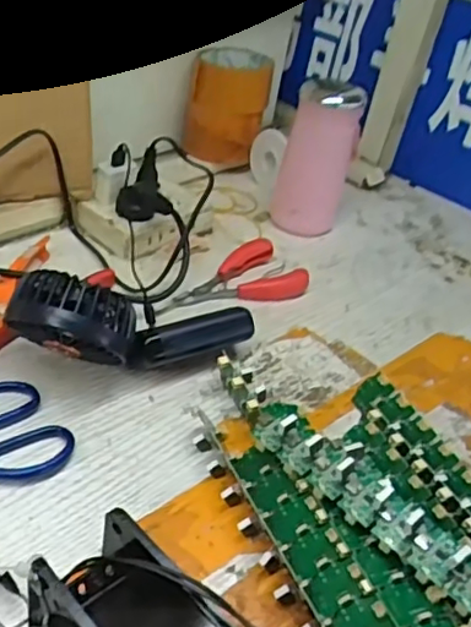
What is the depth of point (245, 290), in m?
0.589
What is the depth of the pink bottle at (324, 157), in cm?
68.3
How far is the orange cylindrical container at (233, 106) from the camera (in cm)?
78.0
